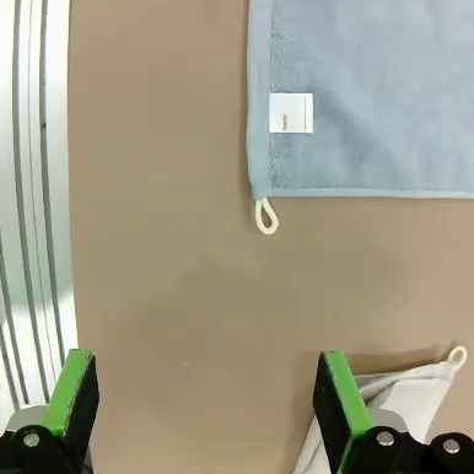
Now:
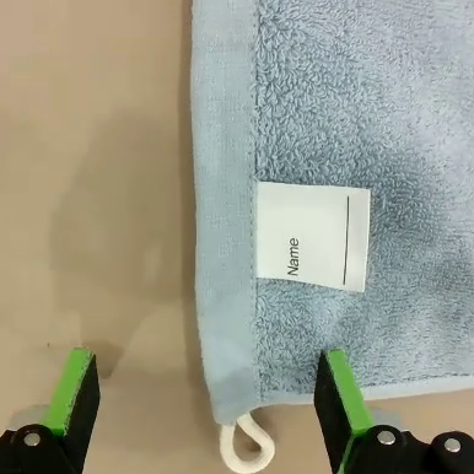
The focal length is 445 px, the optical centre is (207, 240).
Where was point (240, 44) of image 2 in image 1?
[264, 42]
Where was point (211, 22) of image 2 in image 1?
[255, 32]
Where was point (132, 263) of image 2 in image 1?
[221, 124]
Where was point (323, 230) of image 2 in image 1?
[295, 111]
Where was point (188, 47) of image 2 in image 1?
[246, 41]
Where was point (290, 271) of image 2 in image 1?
[283, 128]
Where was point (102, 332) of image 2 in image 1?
[205, 156]
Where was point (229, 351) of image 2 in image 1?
[259, 164]
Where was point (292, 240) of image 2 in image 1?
[284, 114]
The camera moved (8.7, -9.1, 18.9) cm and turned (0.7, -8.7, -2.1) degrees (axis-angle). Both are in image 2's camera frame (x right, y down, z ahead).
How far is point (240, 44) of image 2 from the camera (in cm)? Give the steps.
Match in image 1: (264, 42)
Lens distortion: too large to triangulate
Estimated depth ≈ 11.8 cm
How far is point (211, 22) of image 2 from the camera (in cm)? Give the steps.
Match in image 1: (255, 32)
Lens distortion: too large to triangulate
Estimated depth ≈ 11.5 cm
